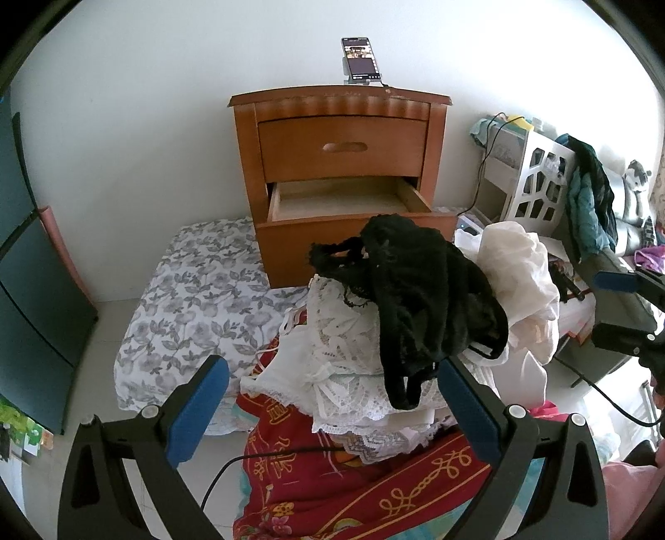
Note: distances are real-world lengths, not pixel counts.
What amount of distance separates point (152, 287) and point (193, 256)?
0.186 metres

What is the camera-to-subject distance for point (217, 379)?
0.298 ft

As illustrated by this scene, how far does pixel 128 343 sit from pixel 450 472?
771 mm

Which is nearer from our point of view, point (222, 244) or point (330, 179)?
point (330, 179)

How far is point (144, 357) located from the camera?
51.1cm

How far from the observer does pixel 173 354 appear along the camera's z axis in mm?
528

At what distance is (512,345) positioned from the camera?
0.158 meters

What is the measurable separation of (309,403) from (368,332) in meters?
0.111

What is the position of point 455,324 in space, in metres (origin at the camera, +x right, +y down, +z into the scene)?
(0.070, 0.022, 0.131)

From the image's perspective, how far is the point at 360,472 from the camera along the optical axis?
203 millimetres

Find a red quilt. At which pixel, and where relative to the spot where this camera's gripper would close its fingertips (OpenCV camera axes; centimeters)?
(374, 490), offset (3.6, 13.7, 3.0)

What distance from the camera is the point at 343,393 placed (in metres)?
0.142

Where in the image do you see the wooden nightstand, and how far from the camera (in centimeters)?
(341,108), 44.0 centimeters

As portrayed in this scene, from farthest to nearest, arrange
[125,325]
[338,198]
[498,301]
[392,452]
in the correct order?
[125,325] > [338,198] > [392,452] > [498,301]

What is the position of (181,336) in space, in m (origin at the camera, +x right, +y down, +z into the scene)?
(-0.385, 0.131, 0.565)

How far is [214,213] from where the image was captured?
965 mm

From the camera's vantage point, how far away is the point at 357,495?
6.51 inches

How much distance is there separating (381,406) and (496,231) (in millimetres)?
155

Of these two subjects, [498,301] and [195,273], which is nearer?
[498,301]
